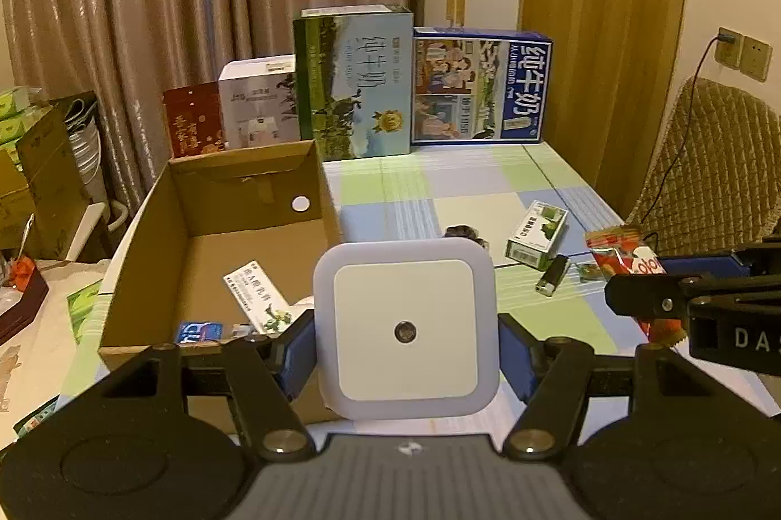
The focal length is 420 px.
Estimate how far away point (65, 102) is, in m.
1.182
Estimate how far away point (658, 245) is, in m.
1.000
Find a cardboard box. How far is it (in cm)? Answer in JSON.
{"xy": [217, 212], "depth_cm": 56.0}
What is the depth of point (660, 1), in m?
0.838
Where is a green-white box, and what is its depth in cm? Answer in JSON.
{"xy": [532, 245], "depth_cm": 53.4}
